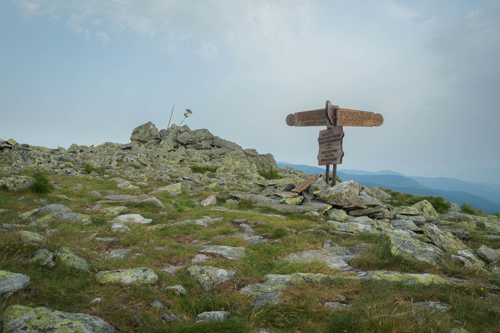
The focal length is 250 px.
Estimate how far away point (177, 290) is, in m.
3.92
